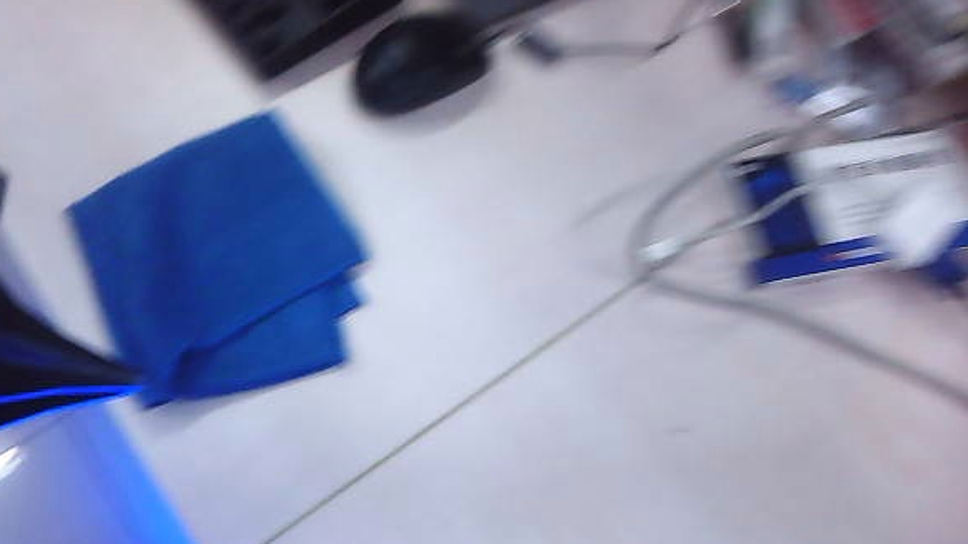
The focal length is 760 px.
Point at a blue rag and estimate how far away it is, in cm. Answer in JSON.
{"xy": [222, 254], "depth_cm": 50.1}
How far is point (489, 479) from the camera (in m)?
0.49
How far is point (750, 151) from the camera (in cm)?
58.7
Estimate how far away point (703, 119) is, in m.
0.59
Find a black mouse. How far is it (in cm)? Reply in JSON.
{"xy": [423, 59], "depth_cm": 54.4}
